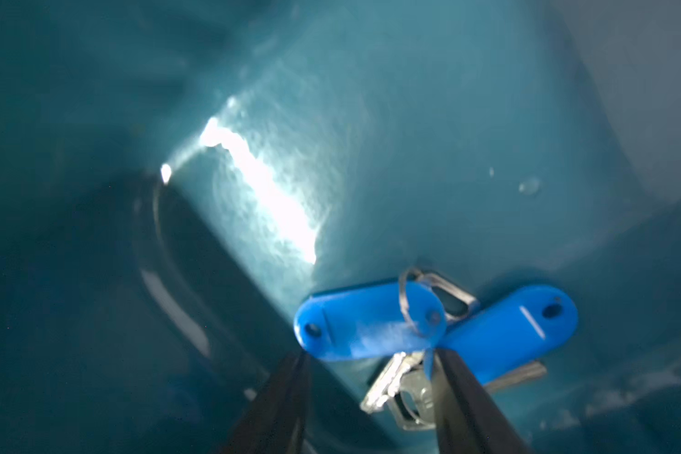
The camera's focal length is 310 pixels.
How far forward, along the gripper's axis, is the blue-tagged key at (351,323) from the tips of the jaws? Estimated 7 mm.
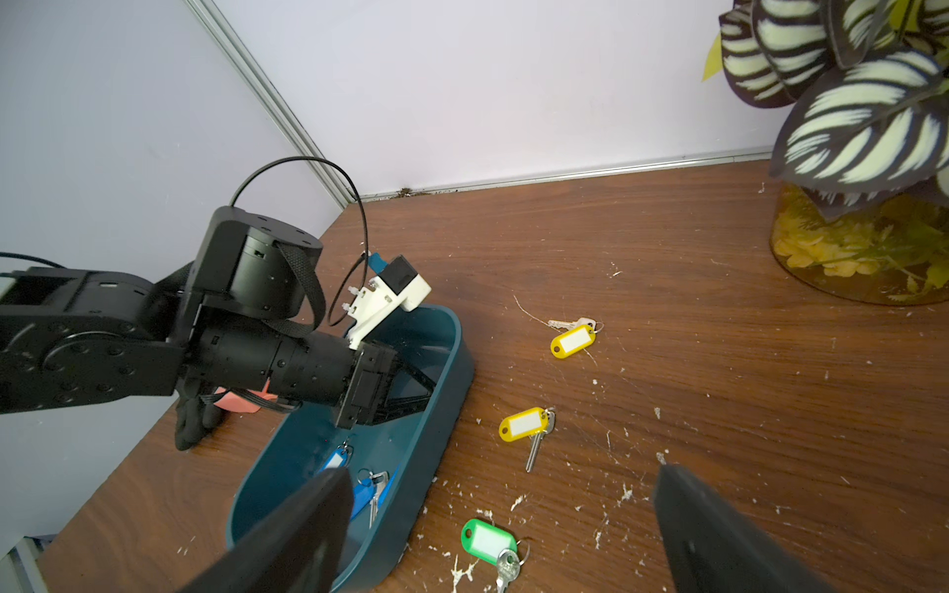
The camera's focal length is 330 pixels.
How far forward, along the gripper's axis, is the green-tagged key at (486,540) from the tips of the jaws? Estimated 98 mm.
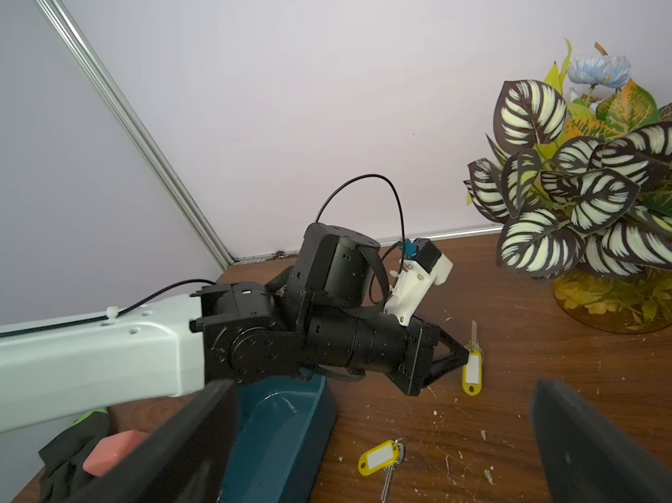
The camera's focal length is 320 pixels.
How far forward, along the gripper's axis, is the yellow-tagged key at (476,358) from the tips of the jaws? Estimated 232 mm.
